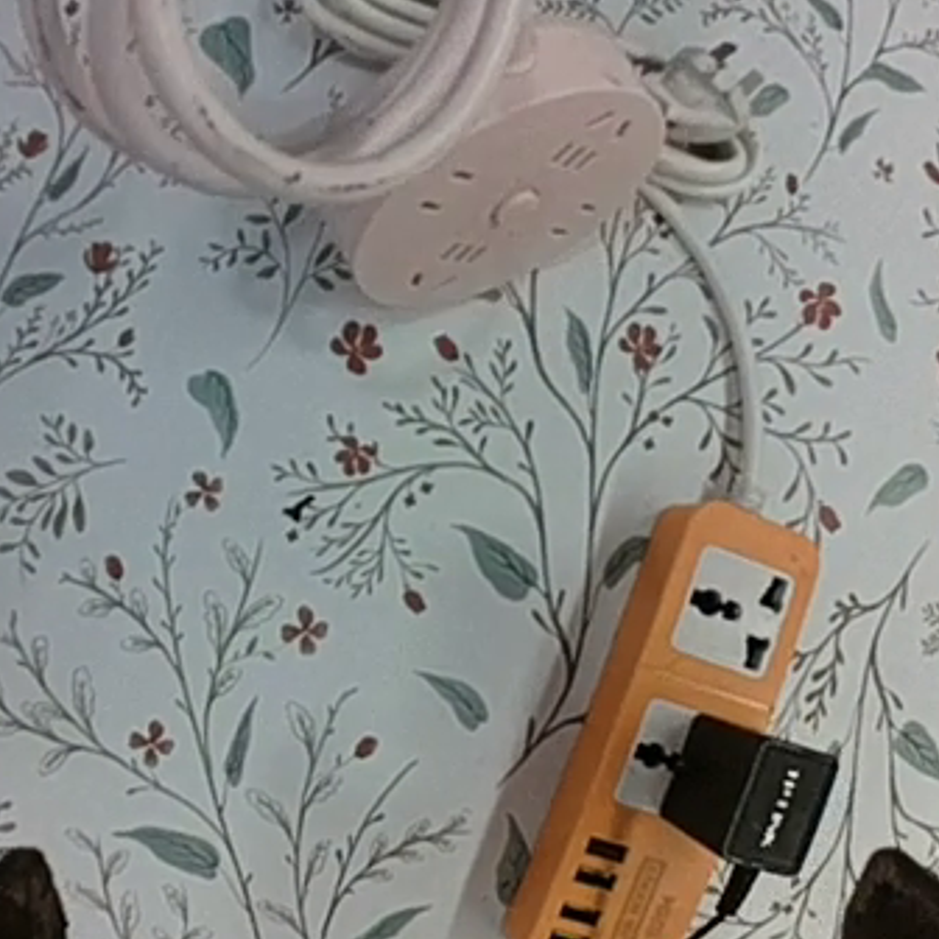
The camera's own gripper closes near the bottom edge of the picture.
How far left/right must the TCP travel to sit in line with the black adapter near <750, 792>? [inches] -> It's 3.0in to the right.
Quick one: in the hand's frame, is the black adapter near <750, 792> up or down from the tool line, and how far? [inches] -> Shift 3.6in down.
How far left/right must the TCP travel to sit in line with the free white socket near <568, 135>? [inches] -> It's 1.0in to the right.
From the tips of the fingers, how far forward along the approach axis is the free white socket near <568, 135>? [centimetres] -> About 16.1cm, forward only.
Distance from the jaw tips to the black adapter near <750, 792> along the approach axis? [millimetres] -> Close to 102mm.
